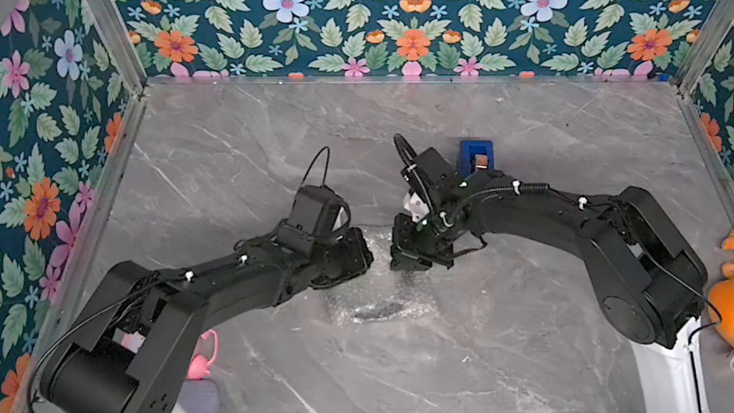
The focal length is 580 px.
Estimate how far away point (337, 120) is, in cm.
116.1
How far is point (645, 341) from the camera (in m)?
0.550
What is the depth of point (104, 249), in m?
0.984
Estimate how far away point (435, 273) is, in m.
0.950
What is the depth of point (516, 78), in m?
1.262
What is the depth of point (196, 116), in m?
1.176
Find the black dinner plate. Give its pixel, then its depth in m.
(385, 310), 0.886 m
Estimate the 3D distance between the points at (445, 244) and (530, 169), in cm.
32.0
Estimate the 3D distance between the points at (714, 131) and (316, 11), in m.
0.850
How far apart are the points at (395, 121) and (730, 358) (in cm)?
67.7
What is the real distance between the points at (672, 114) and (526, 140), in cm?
31.6
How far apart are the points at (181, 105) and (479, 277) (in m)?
0.693
